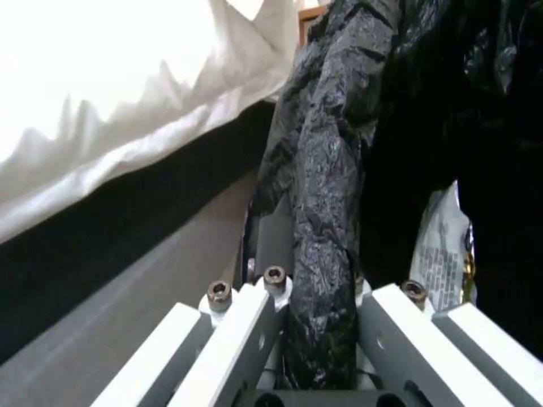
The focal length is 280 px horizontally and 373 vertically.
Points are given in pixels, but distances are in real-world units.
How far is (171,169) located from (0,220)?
228 millimetres

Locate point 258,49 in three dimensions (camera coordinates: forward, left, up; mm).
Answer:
(520, 27, 221)

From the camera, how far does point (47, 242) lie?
321 millimetres

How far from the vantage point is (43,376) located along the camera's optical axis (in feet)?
1.066

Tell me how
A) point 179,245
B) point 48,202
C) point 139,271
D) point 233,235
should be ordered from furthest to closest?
point 233,235 > point 179,245 > point 139,271 > point 48,202

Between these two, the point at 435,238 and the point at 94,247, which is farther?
the point at 94,247

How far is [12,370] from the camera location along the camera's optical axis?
310 millimetres

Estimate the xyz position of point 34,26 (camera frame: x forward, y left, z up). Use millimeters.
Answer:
(267, 232, 131)

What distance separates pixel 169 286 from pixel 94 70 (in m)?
0.298

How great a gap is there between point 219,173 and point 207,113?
146 millimetres

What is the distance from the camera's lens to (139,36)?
13.64 inches

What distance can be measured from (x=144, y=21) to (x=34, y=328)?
31.3 cm

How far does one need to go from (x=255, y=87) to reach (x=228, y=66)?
79 millimetres

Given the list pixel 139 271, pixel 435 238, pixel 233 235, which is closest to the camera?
pixel 435 238

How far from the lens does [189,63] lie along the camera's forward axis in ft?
1.333

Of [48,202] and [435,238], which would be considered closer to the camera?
[435,238]

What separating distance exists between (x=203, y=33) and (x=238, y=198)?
333 millimetres

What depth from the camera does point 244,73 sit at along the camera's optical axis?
1.641 feet

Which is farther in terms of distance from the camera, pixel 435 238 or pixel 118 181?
pixel 118 181

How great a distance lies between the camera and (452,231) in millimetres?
193

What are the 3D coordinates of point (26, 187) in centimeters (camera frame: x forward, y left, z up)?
(26.8, 24.1, 1.3)

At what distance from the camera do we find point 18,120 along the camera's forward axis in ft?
0.831

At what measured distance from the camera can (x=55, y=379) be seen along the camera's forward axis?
1.102ft
